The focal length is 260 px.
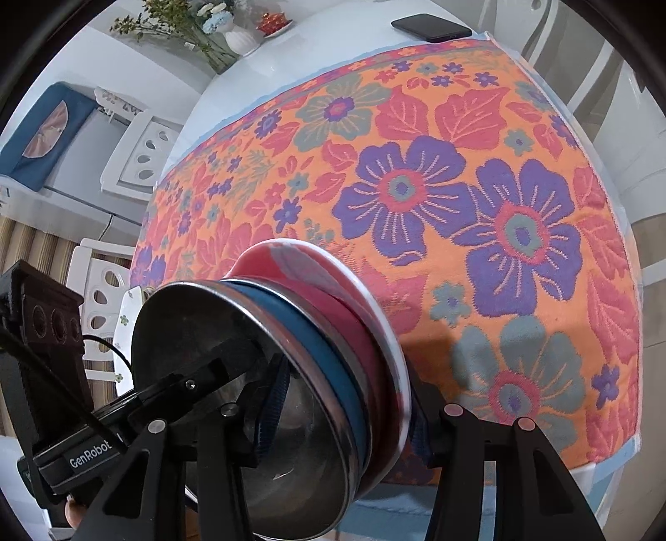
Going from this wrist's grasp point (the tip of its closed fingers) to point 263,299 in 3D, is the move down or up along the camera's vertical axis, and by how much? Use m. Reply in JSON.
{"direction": "up", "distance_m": 0.035}

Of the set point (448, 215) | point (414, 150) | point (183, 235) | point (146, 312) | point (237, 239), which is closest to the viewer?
point (146, 312)

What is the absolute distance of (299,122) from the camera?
0.863 ft

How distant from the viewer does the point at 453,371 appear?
0.14m

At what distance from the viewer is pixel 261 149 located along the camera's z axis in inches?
11.18

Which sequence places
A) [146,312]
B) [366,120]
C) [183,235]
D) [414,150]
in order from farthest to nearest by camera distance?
[183,235], [366,120], [414,150], [146,312]

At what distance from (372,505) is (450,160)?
0.871 feet

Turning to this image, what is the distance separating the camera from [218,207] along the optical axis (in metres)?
0.29

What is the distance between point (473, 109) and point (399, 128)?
2.93 inches

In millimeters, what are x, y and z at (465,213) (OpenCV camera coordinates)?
(89, -55, 154)

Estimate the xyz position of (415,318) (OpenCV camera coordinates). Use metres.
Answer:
(0.051, 0.015, 0.158)

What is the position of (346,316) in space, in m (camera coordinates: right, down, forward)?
(0.004, 0.009, 0.102)

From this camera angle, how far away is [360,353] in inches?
3.63

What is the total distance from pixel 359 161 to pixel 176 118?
875 millimetres

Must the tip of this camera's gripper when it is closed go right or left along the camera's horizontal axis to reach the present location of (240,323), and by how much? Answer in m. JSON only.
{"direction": "left", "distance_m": 0.049}

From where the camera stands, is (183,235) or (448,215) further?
(183,235)

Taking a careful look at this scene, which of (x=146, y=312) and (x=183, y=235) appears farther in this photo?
(x=183, y=235)

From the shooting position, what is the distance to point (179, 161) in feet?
1.48

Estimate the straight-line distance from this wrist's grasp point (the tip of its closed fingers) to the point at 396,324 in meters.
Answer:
0.05

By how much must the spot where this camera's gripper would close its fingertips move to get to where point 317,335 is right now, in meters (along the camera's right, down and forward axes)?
(-0.007, -0.023, -0.044)

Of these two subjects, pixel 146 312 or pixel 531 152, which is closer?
pixel 146 312

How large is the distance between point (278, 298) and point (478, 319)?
0.385ft

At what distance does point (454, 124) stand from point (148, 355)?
0.898 feet

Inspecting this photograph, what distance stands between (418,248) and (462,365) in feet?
0.27

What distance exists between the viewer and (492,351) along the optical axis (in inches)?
5.14

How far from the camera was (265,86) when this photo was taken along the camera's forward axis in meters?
0.36

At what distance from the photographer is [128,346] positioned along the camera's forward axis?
12.56 inches
